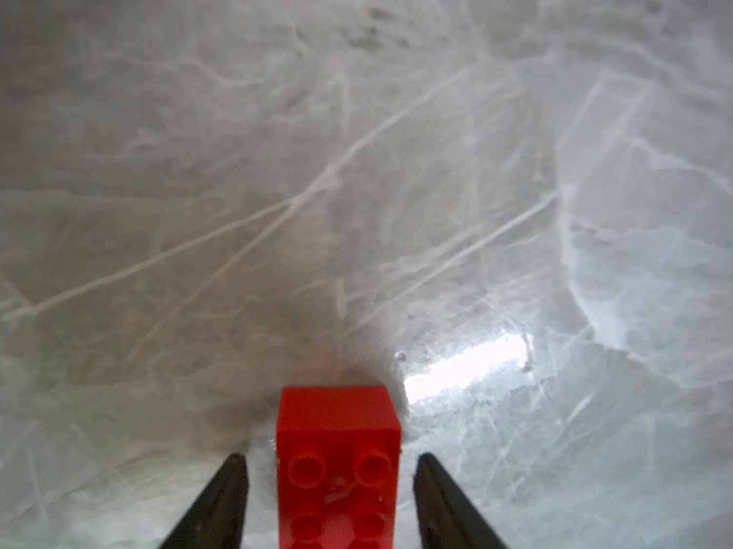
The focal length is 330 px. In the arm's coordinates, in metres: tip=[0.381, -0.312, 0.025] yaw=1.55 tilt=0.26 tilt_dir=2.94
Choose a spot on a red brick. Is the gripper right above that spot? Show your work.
Red brick: pixel (338, 486)
Where the gripper would land: (329, 476)
Error right in the picture ≈ 0.002 m
Error up in the picture ≈ 0.006 m, ignoring height (the point only appears below the landing spot because of the viewpoint)
Picture right, in the arm's axes = (cos(yaw), sin(yaw)) = (cos(1.55), sin(1.55)) = (0.021, 1.000)
Picture up, in the arm's axes = (-sin(yaw), cos(yaw)) = (-1.000, 0.021)
Move = error right * picture right + error up * picture up = 0.002 * (0.021, 1.000) + 0.006 * (-1.000, 0.021) = (-0.006, 0.002) m
New position = tip + move = (0.381, -0.312) + (-0.006, 0.002) = (0.375, -0.310) m
Length of the move = sqrt((-0.006)^2 + 0.002^2) = 0.006 m
Lined up (within 0.02 m)? 0.006 < 0.02, so yes
